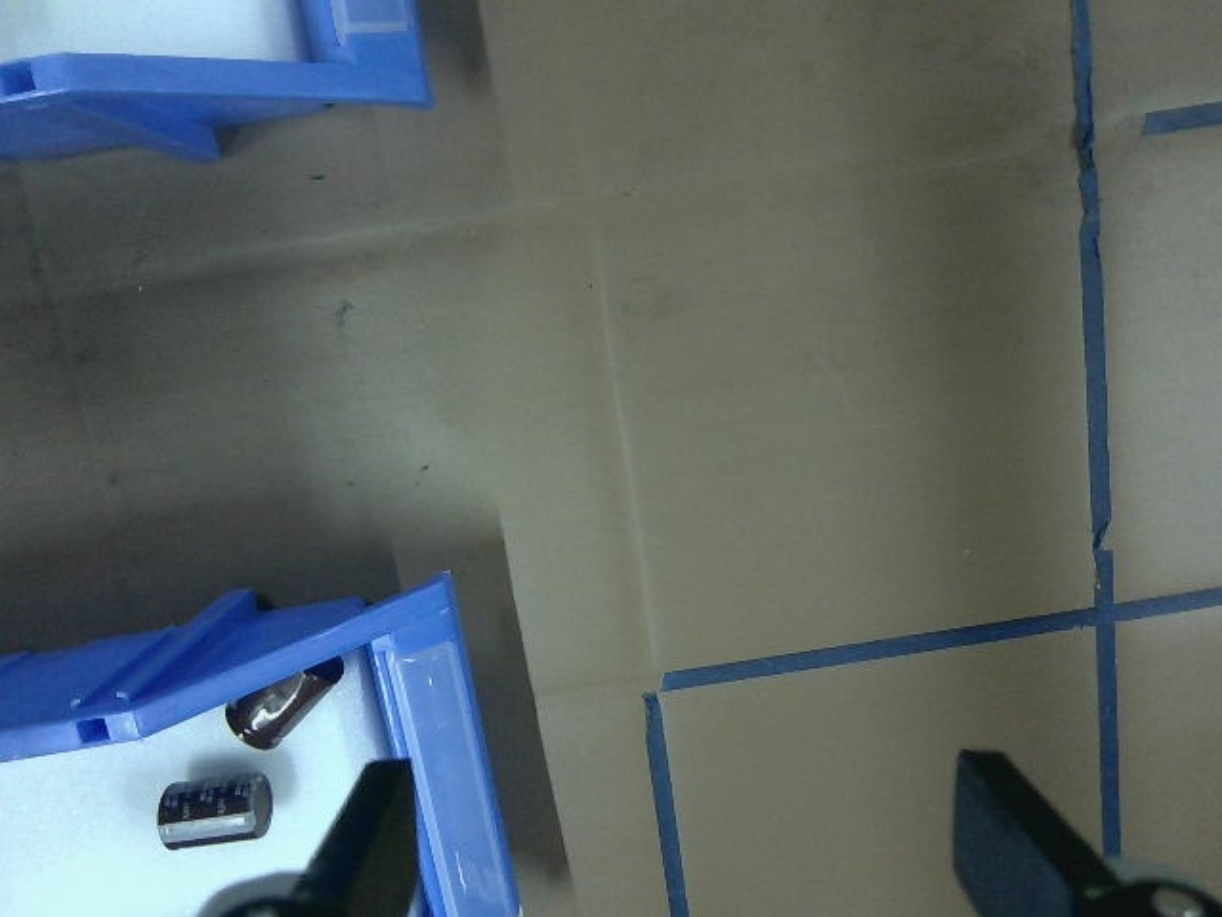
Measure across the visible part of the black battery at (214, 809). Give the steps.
True size ~ 2.9 cm
Edges: (211, 779), (219, 842)
Apparent size = sqrt((219 - 211)**2 + (842 - 779)**2) = 64 px
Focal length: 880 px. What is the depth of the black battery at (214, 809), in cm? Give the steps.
Depth = focal length * true size / apparent size = 880 * 2.9 / 64 = 39.9 cm
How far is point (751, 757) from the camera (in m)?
0.47
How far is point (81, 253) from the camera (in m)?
0.41
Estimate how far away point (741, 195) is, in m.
0.41
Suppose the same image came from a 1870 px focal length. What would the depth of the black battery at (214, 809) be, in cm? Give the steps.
Depth = focal length * true size / apparent size = 1870 * 2.9 / 64 = 84.7 cm
